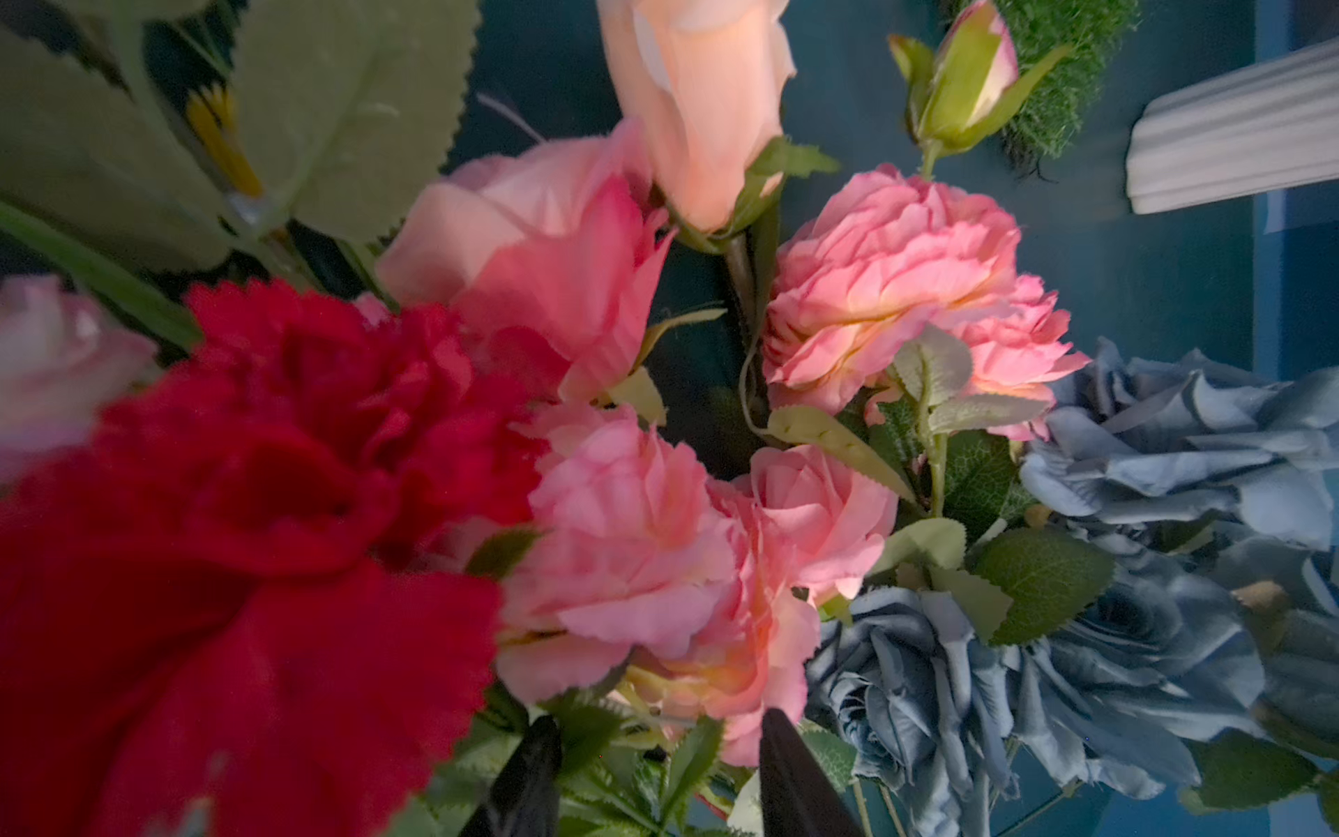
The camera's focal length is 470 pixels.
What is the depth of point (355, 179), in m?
0.083
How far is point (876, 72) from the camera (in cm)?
17.0
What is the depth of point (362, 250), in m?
0.093
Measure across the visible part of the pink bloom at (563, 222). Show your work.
Physical span ~ 5.1 cm
Opposite edges: (489, 338), (628, 122)
Span in the image = sqrt((628 - 489)**2 + (338 - 122)**2) = 257 px
